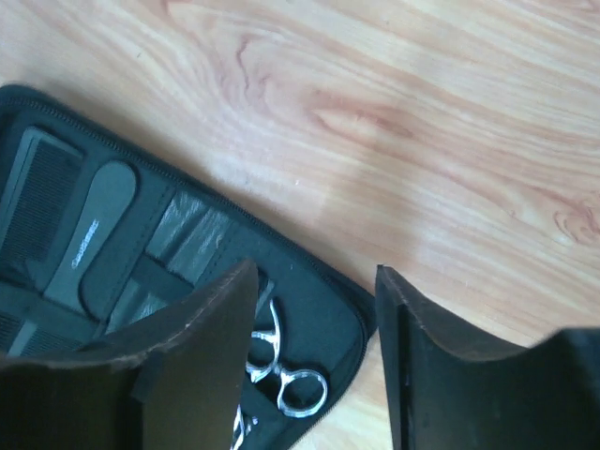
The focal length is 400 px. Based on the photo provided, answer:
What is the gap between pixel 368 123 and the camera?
18.5 cm

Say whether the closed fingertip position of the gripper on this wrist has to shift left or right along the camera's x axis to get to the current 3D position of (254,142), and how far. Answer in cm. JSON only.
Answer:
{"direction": "left", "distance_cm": 2.7}

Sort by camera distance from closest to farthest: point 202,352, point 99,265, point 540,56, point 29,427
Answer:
1. point 29,427
2. point 202,352
3. point 540,56
4. point 99,265

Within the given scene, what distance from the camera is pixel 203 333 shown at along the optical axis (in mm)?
95

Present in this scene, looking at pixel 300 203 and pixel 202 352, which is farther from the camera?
pixel 300 203

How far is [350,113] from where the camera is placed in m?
0.186

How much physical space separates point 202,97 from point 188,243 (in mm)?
73

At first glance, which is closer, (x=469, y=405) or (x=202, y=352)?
(x=469, y=405)

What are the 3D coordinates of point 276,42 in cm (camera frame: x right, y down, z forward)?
(-1.1, -8.3, 18.3)

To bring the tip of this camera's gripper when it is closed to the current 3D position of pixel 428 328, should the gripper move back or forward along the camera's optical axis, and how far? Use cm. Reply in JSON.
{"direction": "back", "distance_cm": 6.8}

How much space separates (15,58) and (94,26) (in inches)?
1.79

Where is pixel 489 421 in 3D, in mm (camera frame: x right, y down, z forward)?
(24, 25, 49)

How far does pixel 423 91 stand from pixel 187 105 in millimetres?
112

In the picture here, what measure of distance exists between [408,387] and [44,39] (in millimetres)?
224

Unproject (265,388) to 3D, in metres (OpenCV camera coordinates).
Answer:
(-0.018, 0.089, 0.220)

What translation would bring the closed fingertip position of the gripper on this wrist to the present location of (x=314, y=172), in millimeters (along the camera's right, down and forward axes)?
(2, -42, 47)

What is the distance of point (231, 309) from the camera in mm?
119

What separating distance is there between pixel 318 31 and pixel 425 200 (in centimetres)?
9.2

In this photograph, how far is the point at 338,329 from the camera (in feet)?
0.689

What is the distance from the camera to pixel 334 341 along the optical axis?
0.212 m

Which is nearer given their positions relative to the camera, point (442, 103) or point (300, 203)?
point (442, 103)

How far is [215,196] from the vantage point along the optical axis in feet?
0.677

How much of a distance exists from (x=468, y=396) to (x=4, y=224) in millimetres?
234

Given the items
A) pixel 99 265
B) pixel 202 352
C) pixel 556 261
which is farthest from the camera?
pixel 99 265

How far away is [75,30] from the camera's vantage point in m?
0.197

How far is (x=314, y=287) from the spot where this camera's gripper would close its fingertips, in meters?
0.060

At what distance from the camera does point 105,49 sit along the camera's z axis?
0.197 meters
